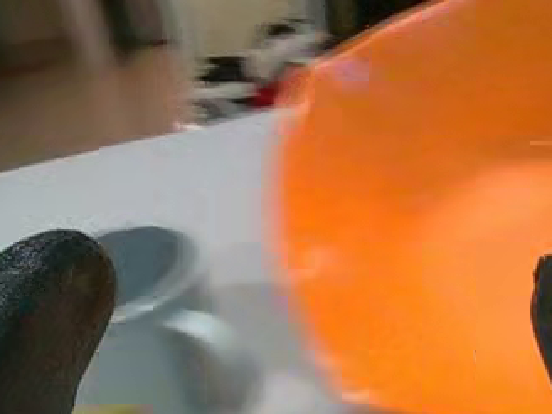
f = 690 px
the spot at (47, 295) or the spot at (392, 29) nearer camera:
spot at (47, 295)
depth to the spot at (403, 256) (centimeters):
27.7
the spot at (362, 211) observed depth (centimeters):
28.6
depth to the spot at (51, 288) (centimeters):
8.0
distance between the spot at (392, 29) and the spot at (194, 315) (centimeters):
14.9
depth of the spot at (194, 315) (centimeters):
26.0
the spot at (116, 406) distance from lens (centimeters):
26.1
